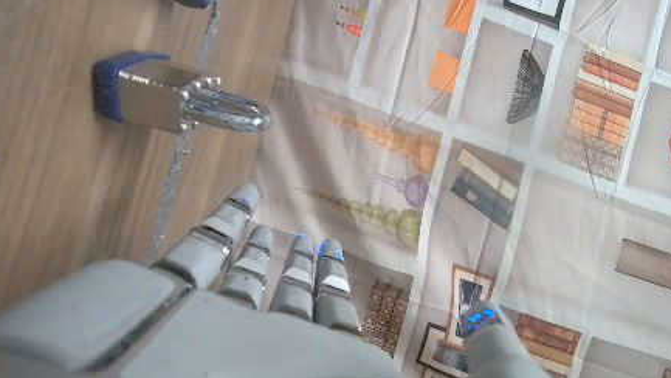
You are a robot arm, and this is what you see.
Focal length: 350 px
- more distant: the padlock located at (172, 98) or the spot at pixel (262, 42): spot at pixel (262, 42)
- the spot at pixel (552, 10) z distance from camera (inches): 23.0
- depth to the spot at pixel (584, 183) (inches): 22.0
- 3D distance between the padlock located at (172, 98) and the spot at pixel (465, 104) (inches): 19.2
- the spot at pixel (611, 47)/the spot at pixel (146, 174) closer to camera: spot at pixel (146, 174)
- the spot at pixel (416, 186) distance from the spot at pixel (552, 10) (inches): 13.5
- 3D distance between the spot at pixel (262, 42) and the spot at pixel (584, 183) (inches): 20.7
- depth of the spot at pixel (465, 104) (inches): 21.9
